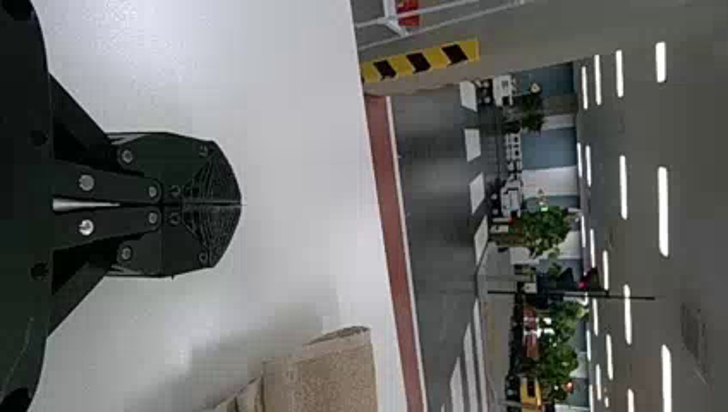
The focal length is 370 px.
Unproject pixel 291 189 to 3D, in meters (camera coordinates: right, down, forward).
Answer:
(-0.064, -0.013, 0.328)

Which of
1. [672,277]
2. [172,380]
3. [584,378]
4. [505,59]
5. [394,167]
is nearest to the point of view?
[172,380]

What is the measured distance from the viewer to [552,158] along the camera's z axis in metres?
11.920

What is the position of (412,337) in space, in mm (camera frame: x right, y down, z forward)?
(418, 1140, 3184)

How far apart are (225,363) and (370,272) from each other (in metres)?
0.243

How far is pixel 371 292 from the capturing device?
46.8 centimetres

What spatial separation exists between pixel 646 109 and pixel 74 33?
736.0cm

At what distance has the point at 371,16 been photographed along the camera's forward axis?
1.972m

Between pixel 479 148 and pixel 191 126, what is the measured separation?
26.516 feet

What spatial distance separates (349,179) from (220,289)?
0.710 ft

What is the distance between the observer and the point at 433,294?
12.516ft

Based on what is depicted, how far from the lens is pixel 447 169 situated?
15.948 ft

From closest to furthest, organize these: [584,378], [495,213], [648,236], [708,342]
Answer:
[708,342] < [648,236] < [495,213] < [584,378]

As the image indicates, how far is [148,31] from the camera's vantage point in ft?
0.693

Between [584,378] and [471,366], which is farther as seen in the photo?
[584,378]

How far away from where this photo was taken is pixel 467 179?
626.0cm

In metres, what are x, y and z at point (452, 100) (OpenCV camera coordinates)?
(1.303, -1.539, 5.486)

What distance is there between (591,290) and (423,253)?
3.767 meters

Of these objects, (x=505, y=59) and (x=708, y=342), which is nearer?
(x=505, y=59)

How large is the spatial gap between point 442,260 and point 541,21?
297.3cm

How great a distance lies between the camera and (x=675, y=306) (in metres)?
5.014

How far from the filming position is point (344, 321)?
0.400 metres
